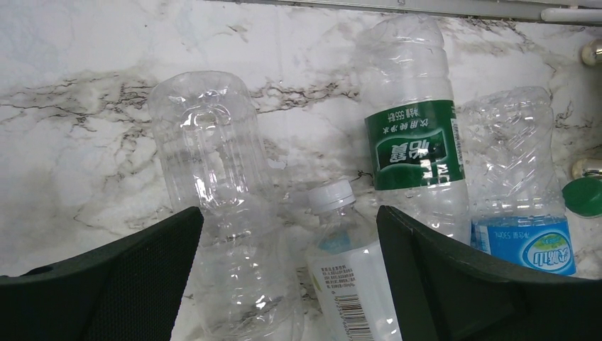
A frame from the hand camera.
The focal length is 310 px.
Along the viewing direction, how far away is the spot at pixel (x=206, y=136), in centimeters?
22.7 cm
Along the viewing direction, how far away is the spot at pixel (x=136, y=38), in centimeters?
22.2 cm
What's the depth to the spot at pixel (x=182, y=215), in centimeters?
13.0 cm
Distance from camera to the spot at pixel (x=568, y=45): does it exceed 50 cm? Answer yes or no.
no
